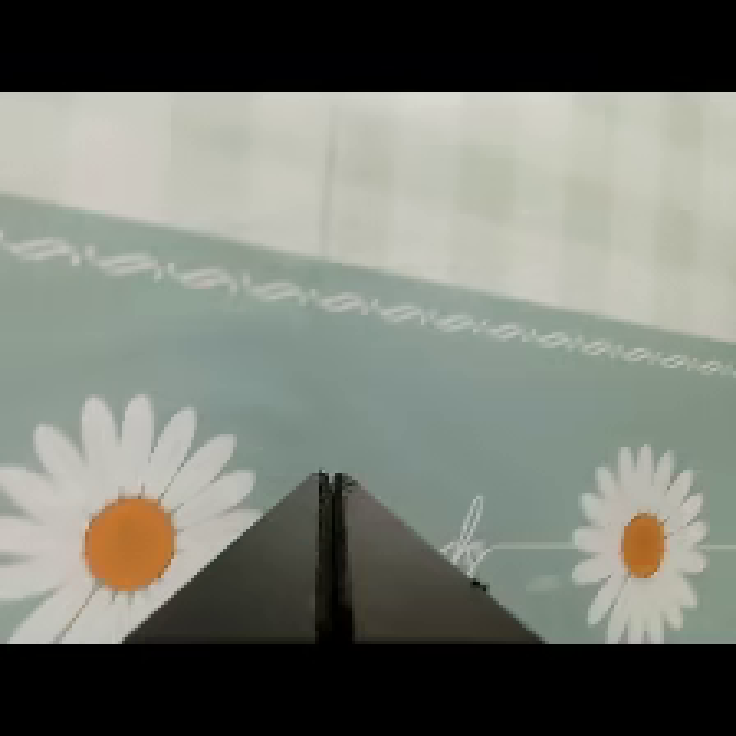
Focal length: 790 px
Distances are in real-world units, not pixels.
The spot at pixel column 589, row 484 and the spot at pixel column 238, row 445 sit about 22.4 cm from each other.
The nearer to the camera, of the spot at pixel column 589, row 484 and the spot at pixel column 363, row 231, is the spot at pixel column 363, row 231.
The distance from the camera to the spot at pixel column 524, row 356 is 44.4 cm.
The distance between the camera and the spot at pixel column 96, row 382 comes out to 32.8 cm.
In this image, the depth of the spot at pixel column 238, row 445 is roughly 35.9 cm.
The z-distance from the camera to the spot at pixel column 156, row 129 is 34.3 cm.
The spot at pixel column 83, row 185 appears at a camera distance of 32.7 cm.
